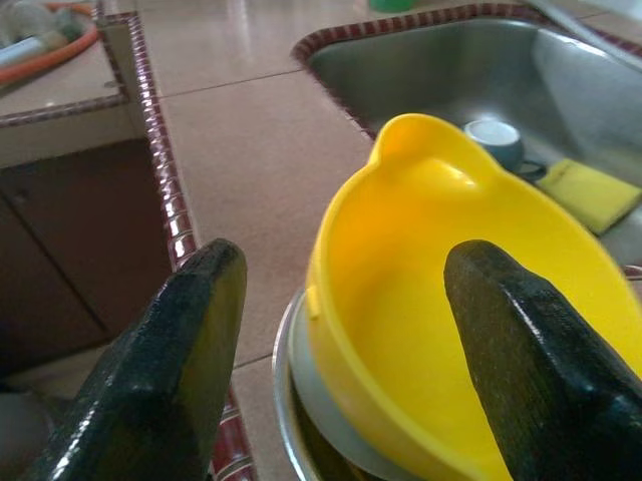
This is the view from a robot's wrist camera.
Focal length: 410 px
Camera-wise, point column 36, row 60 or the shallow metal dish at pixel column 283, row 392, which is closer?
shallow metal dish at pixel column 283, row 392
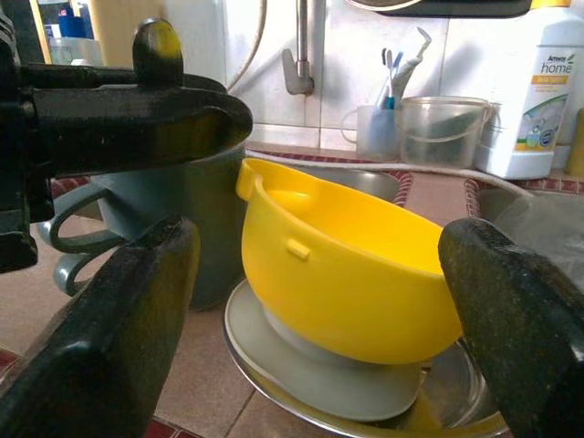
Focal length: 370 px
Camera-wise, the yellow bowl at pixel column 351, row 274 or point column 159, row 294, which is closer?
point column 159, row 294
